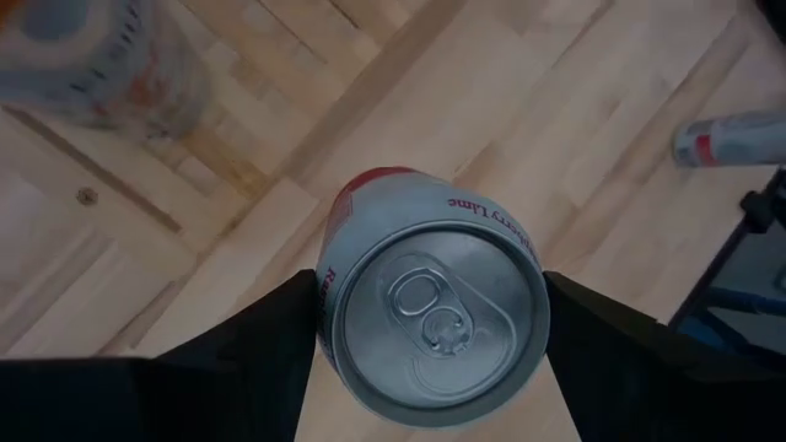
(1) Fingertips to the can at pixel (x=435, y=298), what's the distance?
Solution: The fingertips are 0.017 m from the can at pixel (x=435, y=298).
